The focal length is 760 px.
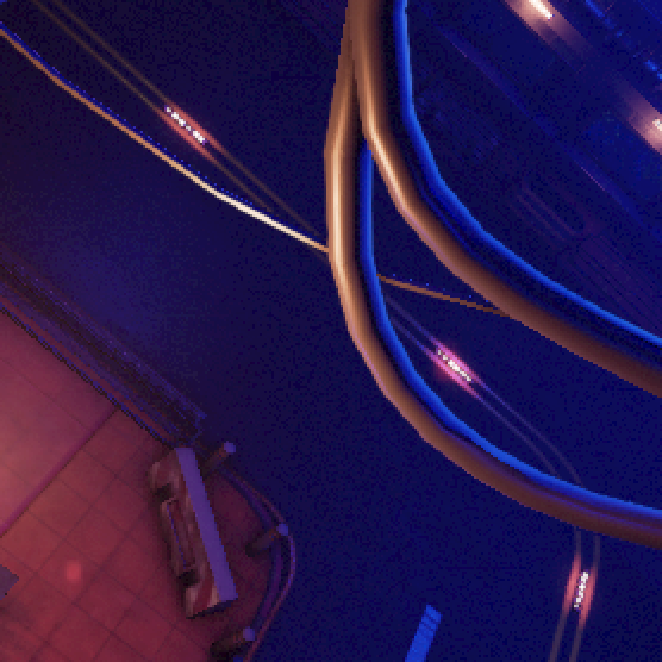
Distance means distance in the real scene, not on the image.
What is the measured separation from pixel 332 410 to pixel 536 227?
10469 millimetres

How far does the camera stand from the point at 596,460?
765 inches

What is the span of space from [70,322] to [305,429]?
4.80 metres

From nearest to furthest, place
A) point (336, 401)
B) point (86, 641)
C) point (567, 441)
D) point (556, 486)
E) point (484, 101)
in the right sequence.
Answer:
point (556, 486) < point (86, 641) < point (336, 401) < point (567, 441) < point (484, 101)

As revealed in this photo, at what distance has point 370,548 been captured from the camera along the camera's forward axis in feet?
45.5

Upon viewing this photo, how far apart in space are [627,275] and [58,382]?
18.8 m

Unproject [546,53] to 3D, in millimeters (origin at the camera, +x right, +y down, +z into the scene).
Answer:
(5996, -7644, 25129)

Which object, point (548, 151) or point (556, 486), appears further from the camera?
point (548, 151)

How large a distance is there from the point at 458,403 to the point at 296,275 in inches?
183

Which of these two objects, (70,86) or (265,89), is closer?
(70,86)

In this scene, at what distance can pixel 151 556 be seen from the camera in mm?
11081

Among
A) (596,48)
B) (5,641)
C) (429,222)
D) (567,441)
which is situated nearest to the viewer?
(429,222)

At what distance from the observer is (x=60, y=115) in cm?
1559

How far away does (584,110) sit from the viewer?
25362 mm

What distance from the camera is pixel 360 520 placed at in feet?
46.4

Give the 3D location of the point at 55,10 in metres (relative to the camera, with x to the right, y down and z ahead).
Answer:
(-5.95, -6.63, 17.25)

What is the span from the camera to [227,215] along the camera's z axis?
1675 centimetres

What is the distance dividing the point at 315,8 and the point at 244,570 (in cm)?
1681

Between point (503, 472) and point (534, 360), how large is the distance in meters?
16.7

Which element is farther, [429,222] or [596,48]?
[596,48]

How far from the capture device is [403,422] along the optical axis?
1629 cm

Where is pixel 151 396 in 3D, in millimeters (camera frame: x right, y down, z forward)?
(-3149, 1168, 13018)

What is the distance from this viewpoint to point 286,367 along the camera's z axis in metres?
15.3
